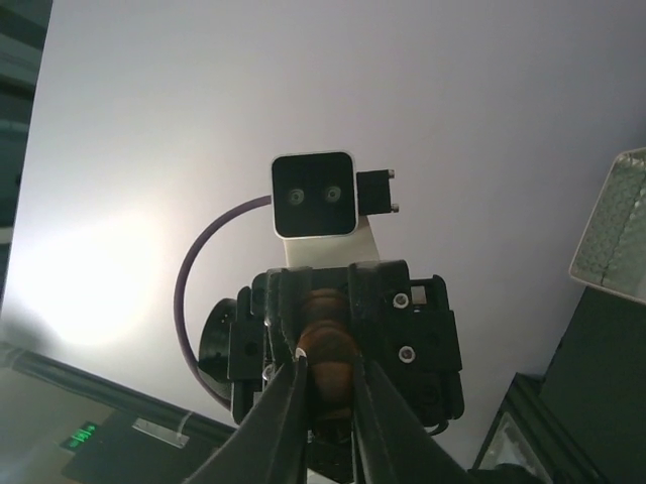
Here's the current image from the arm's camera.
> Given the surface at [214, 363] and the surface at [260, 137], return the one farther from the camera.
the surface at [260, 137]
> Taking 20 cm as the threshold, is the surface at [470, 22] beyond it from the camera? True or false?
true
> How far does the surface at [50, 299] sit from the surface at [214, 363], in cm?
72.0 cm
> Check whether the distance from the camera to the surface at [258, 260] exceeds 100 cm. True or false?
false
> Is the surface at [54, 138] less than 100 cm from the camera? True or false?
true
